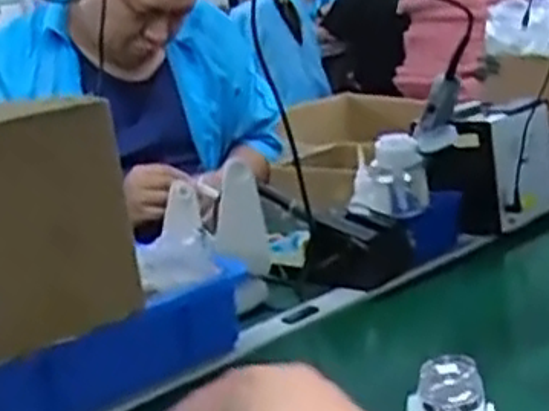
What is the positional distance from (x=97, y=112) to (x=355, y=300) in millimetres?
383

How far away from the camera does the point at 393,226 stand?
3.323 feet

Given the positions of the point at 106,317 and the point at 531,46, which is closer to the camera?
the point at 106,317

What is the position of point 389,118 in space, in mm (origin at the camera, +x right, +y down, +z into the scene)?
(281, -214, 2233)

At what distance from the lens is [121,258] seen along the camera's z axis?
74.2 cm

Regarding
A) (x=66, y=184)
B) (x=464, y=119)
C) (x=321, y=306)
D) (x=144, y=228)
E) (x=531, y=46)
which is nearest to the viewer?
(x=66, y=184)

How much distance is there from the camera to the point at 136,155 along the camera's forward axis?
1.524 metres

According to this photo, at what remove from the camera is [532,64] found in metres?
1.593

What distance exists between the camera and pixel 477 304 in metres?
1.034

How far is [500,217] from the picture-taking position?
43.58 inches

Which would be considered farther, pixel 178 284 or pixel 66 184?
pixel 178 284

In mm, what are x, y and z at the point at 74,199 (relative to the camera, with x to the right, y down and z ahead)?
(-154, -5, 721)

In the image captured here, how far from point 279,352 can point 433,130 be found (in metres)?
0.319

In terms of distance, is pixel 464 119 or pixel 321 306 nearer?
pixel 321 306

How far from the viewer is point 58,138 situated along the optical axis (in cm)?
71.5

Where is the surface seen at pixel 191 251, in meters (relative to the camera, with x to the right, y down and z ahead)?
(-0.075, 0.042, 0.845)

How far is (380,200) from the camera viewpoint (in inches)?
42.15

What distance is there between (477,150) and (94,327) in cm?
54.4

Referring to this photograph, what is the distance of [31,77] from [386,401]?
76.9 centimetres

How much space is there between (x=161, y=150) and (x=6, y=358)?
2.854ft

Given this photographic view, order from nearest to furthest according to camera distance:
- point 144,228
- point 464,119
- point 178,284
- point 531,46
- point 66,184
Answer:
point 66,184 < point 178,284 < point 464,119 < point 144,228 < point 531,46

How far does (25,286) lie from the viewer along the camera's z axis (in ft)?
2.312

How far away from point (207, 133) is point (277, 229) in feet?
1.436
